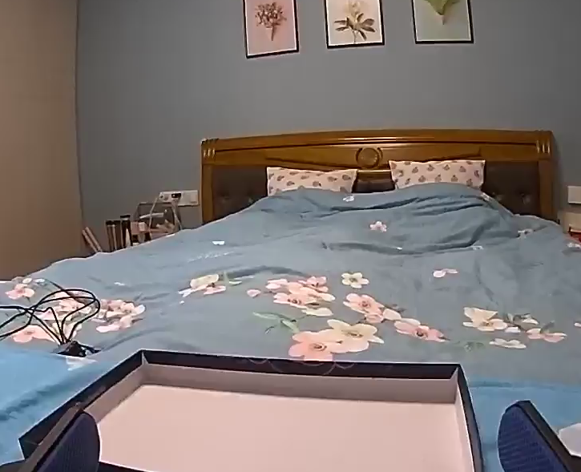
Q1. Which is further into the scene, point (x=88, y=311) or point (x=354, y=60)?
A1. point (x=354, y=60)

Q2. Need to know if point (x=412, y=319) is further from the camera than point (x=233, y=179). Answer yes or no.
A2. no

Q3. If you measured from the camera, would point (x=6, y=312) or point (x=115, y=114) be closer?
A3. point (x=6, y=312)

Q4. Camera distance of point (x=163, y=98)? [m] Roughly is fine.
A4. 2.7

Q5. Report the point-to-point distance between point (x=412, y=319) and point (x=354, y=60). [m] Roughly is fine.
A5. 1.8

Q6. Measure the straight-line distance from point (x=115, y=114) to point (x=6, y=312). [m] Roughly is fine.
A6. 2.1

